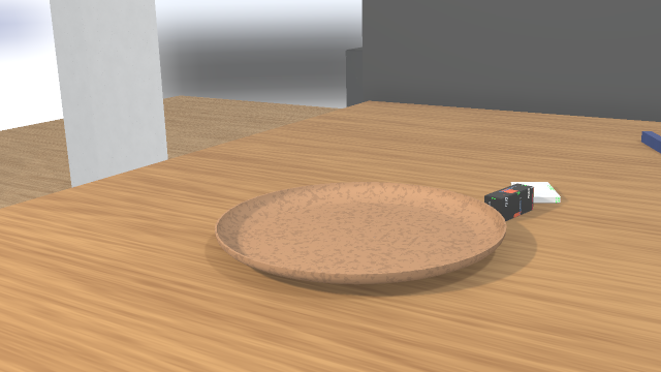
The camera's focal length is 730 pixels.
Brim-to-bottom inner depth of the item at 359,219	0.5 inches
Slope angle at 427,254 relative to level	0°
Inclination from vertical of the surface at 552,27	0°
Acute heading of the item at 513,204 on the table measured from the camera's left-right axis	45°
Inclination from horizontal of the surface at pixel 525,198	90°
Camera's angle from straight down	75°
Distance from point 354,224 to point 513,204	5.4 inches
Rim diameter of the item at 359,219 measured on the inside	8.7 inches
